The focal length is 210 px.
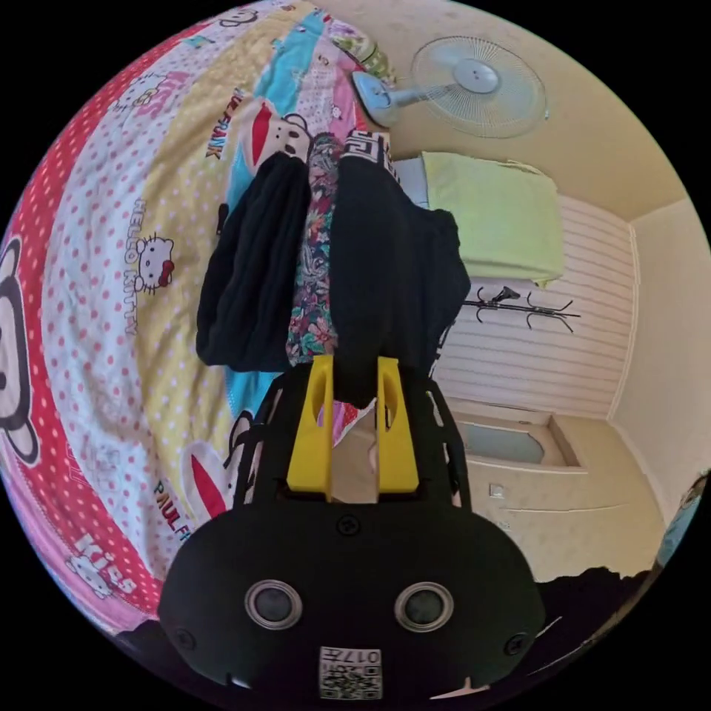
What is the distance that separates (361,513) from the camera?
49 mm

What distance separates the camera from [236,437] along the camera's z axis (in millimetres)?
182
